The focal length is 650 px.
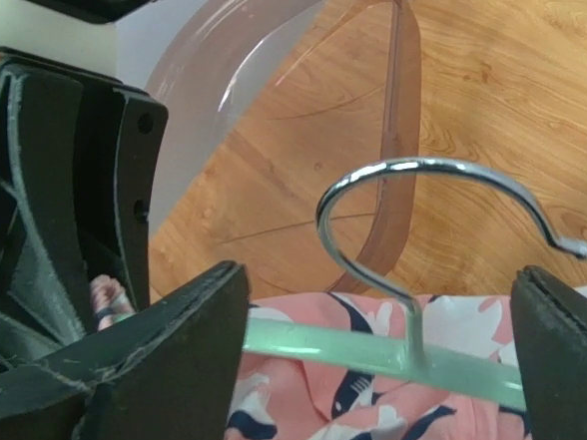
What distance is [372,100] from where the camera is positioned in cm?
69.8

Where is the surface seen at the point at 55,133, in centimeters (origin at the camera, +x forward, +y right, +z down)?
(21.6, -7.5, -2.8)

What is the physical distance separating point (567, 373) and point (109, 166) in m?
0.181

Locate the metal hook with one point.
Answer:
(420, 166)

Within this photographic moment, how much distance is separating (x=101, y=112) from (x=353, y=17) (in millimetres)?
582

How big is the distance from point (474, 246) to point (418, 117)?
154 mm

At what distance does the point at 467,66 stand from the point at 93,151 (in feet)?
1.587

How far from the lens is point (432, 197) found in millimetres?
600

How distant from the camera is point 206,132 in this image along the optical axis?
83.4cm

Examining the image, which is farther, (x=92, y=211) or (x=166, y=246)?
(x=166, y=246)

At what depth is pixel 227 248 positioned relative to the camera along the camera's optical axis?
752mm

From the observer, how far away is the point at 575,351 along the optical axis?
3.73 inches

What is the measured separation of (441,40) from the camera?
2.205 feet

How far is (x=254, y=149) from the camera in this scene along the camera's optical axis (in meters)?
0.797

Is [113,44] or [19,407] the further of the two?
[113,44]

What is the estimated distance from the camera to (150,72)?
2.647ft

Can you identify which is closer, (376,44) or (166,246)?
(376,44)

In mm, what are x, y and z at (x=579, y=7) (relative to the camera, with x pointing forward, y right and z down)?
(576, 272, -203)

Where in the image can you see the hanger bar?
(344,347)
